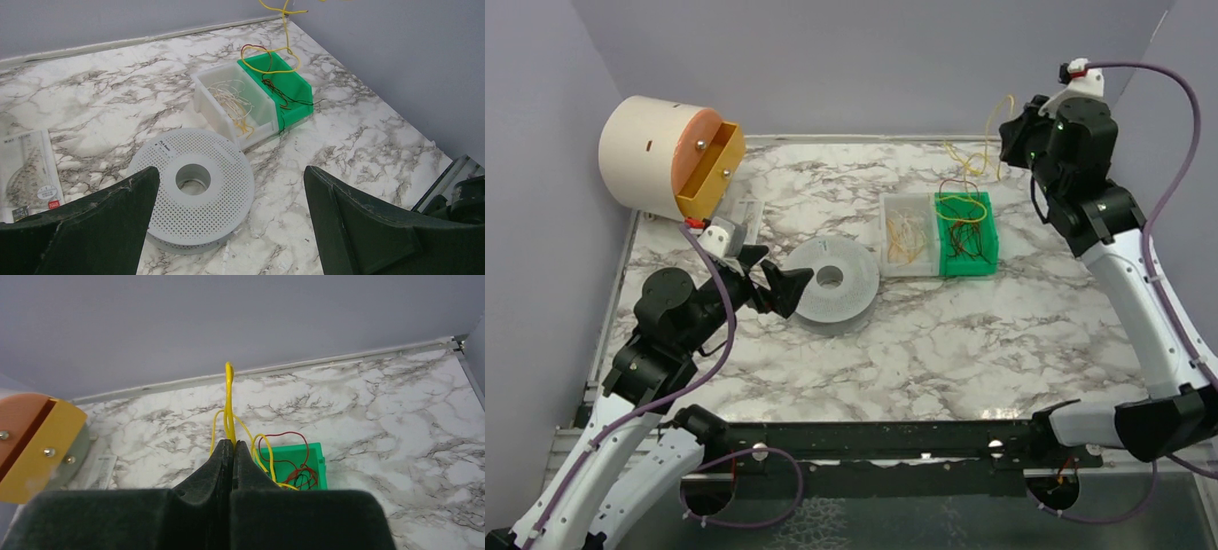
Q1. Horizontally speaking, is the grey perforated spool at (192,186) right of the tool tip? (Y/N)
A1. N

Q2. Tell me how far into the scene the grey perforated spool at (192,186) sits, measured from the camera.
A2. About 45.2 cm

